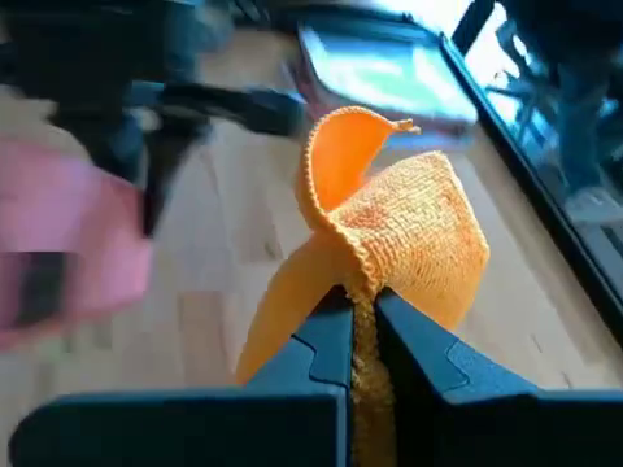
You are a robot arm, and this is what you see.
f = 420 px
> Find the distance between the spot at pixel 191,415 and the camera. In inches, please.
1.4 in
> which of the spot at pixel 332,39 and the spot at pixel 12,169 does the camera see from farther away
The spot at pixel 332,39
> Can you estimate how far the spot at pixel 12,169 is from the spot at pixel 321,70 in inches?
13.0 in
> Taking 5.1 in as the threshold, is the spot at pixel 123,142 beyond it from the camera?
Yes
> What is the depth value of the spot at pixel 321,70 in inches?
19.7 in
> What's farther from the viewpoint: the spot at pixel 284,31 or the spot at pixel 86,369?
The spot at pixel 284,31
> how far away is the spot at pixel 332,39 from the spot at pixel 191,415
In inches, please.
23.6 in
